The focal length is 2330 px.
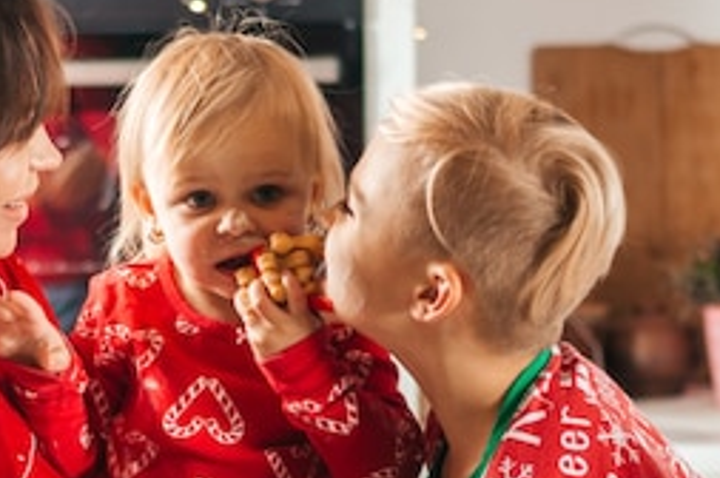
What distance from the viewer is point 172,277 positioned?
6.56 ft

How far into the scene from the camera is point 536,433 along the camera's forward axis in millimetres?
1644

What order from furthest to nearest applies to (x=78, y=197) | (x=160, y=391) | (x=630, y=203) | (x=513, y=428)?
(x=630, y=203) > (x=78, y=197) > (x=160, y=391) > (x=513, y=428)

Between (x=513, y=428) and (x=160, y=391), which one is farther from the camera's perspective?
(x=160, y=391)

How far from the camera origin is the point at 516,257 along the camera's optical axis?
5.58 feet

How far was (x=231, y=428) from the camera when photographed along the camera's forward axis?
1.93m

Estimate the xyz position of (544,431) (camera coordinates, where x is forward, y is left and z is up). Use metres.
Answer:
(1.65, -0.13, -0.14)

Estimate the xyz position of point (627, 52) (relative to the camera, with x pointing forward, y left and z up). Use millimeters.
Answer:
(4239, -479, 334)

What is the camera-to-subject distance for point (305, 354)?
182cm

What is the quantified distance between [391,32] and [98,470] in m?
1.68

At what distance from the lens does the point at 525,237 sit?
5.59 ft

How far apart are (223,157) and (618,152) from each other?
238 cm

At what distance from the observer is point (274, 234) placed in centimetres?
191

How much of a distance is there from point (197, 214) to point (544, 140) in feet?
1.17

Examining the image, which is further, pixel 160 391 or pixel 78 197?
pixel 78 197

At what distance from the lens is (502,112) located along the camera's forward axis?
1726 millimetres

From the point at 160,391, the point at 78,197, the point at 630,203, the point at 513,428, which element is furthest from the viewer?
the point at 630,203

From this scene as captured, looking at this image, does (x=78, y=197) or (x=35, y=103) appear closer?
(x=35, y=103)

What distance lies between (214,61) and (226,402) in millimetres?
288

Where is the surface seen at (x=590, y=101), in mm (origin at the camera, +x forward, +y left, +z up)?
(4235, -413, 247)

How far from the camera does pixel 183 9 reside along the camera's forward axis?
3502 millimetres

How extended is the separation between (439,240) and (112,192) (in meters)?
1.83

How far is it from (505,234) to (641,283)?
259cm
